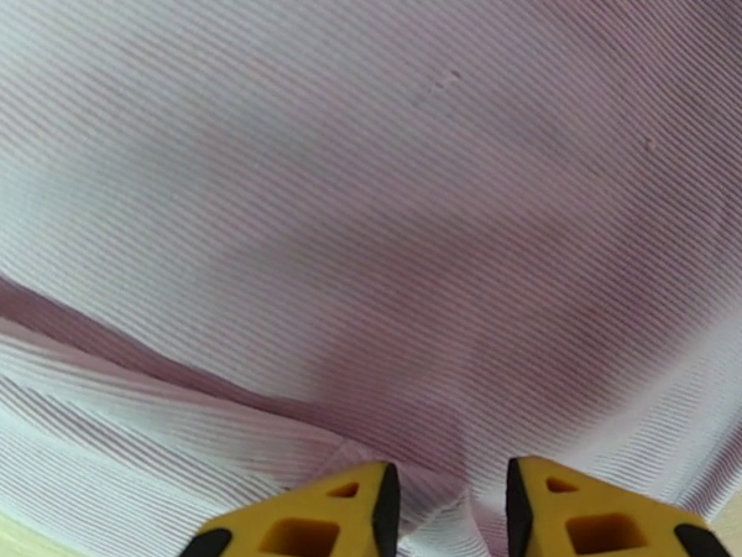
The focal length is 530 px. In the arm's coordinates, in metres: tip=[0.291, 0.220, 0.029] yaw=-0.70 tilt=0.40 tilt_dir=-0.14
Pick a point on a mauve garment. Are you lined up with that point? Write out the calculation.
Mauve garment: pixel (444, 155)
Where the gripper would land: (430, 433)
Gap right in the picture: about 0.003 m
Gap up in the picture: about 0.059 m
Picture right, in the arm's axes = (cos(yaw), sin(yaw)) = (cos(-0.70), sin(-0.70)) = (0.765, -0.644)
Picture up, in the arm's axes = (-sin(yaw), cos(yaw)) = (0.644, 0.765)
Move = gap right * picture right + gap up * picture up = 0.003 * (0.765, -0.644) + 0.059 * (0.644, 0.765) = (0.040, 0.043) m
Target = tip + move = (0.291, 0.220) + (0.040, 0.043) = (0.331, 0.263) m
Distance to move = sqrt(0.040^2 + 0.043^2) = 0.059 m
Lined up (within 0.02 m)? 0.059 >= 0.02, so no
